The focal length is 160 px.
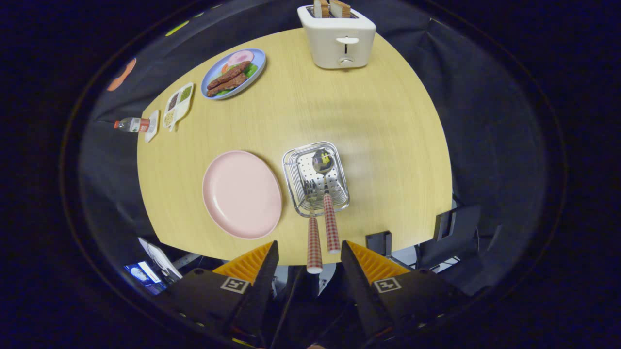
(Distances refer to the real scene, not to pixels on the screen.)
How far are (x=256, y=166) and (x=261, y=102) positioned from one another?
171mm

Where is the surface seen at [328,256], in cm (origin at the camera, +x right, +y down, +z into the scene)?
(3.0, 20.4, 30.4)

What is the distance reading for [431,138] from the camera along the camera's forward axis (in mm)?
269

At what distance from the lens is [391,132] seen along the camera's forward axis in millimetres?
278

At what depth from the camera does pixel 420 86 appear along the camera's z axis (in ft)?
0.859

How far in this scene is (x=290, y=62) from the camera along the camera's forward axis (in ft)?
0.944

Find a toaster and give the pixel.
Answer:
[338,41]

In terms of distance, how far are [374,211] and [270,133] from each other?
27.6 cm

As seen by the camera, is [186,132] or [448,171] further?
[186,132]

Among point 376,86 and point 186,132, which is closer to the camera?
point 376,86

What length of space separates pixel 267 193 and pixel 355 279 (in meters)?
0.258

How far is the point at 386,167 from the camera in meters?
0.282

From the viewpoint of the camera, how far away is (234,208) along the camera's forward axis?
31.4 centimetres

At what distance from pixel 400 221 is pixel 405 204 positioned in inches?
1.66

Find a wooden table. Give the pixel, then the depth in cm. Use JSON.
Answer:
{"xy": [349, 121], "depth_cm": 28.5}

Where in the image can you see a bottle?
[131, 125]

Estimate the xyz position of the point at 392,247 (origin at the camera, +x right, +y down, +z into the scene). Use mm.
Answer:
(177, 187, 288)

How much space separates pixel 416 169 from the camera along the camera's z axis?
27.6 centimetres

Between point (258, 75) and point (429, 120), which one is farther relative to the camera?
point (258, 75)

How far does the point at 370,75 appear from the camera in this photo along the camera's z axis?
27.4 cm
